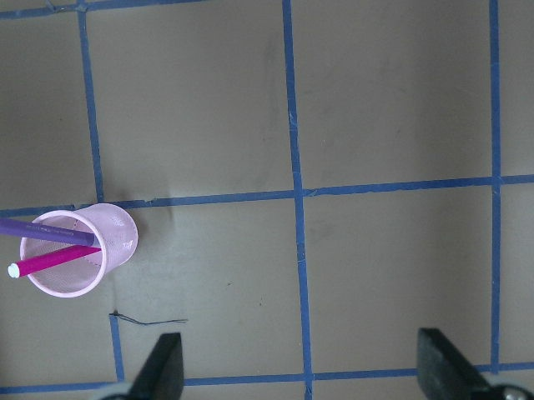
Query: How much further along its pointing direction must the tool tip go to reach the level of the pink pen?
a: 119mm b: 217mm c: 397mm
Result: b
Query: Relative to my gripper, is the pink pen on the left or the right?
a: left b: right
Result: a
